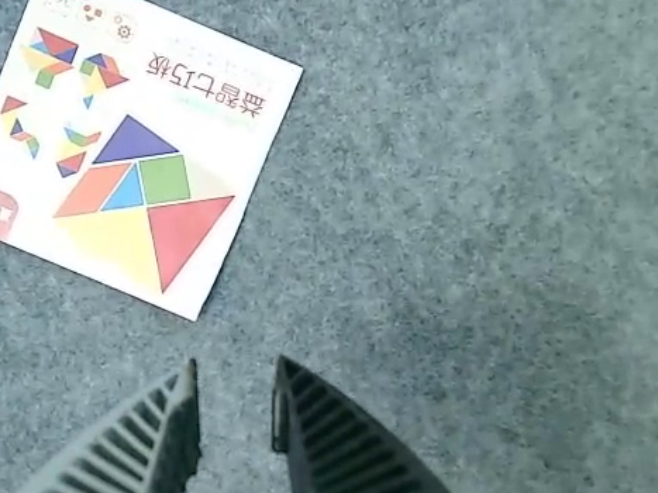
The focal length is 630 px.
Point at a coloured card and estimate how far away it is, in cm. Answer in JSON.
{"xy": [130, 124], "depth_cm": 22.3}
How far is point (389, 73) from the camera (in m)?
0.219
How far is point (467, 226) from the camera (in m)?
0.223
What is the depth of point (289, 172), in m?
0.223
